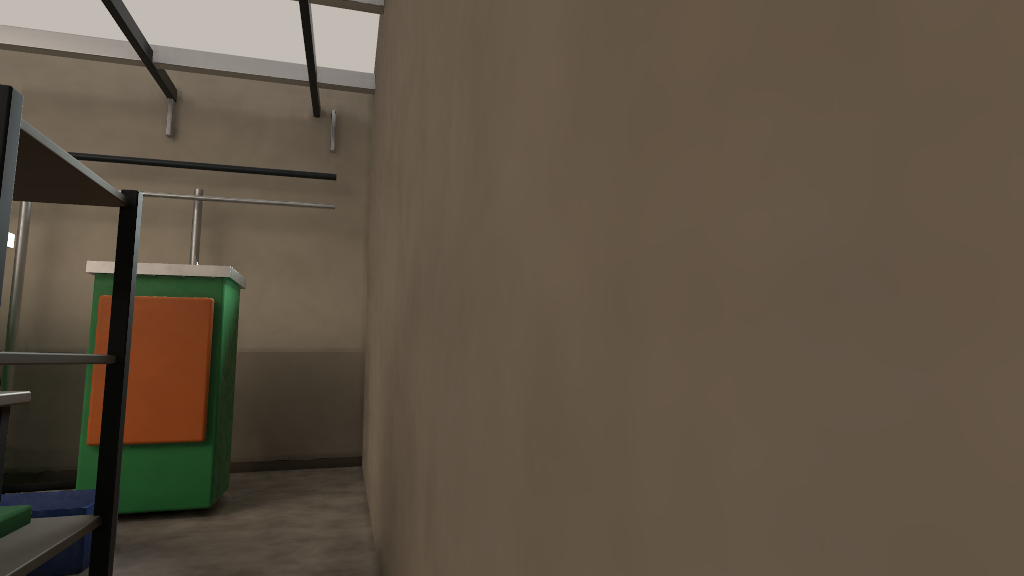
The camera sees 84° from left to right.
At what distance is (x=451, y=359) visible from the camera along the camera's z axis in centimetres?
97.7

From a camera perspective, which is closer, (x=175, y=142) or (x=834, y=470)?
(x=834, y=470)

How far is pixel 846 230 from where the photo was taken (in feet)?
0.686

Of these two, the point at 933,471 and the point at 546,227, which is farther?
the point at 546,227

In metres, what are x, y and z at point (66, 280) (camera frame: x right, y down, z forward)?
(-3.612, -0.061, 4.655)

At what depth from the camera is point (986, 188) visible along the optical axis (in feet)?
0.536

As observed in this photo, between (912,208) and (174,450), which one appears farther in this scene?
(174,450)

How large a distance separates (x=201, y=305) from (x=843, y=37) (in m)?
3.796

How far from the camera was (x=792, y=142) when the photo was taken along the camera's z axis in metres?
0.236

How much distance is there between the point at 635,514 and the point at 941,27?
0.286 meters

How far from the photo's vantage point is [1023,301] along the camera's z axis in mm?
154

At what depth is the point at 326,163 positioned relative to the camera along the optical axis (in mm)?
5344

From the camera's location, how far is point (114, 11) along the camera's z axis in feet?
12.259

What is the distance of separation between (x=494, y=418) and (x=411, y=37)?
1557mm

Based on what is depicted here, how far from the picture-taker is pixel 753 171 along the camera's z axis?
0.258 metres

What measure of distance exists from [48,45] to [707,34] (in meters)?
5.531

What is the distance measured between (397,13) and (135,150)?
3.605 m

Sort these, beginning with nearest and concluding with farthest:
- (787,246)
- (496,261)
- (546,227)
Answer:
(787,246) < (546,227) < (496,261)

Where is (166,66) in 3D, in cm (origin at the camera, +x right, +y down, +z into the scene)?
(-269.2, -172.6, 447.3)

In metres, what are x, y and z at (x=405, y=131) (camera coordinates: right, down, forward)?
(-0.365, -0.536, 1.967)

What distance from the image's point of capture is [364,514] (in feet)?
11.352

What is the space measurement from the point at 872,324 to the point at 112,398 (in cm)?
183.3

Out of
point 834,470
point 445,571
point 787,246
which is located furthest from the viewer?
point 445,571
